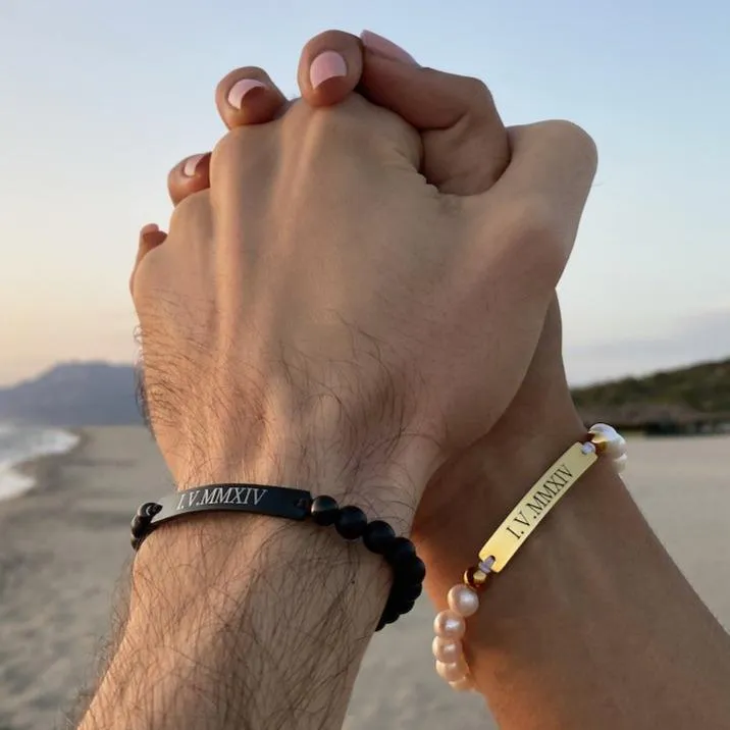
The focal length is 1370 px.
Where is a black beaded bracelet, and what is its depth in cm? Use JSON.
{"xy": [299, 511], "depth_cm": 30.1}
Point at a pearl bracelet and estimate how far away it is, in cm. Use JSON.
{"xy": [510, 545], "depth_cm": 35.4}
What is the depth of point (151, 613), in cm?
29.7
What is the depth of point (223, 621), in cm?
28.6
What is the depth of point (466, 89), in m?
0.403
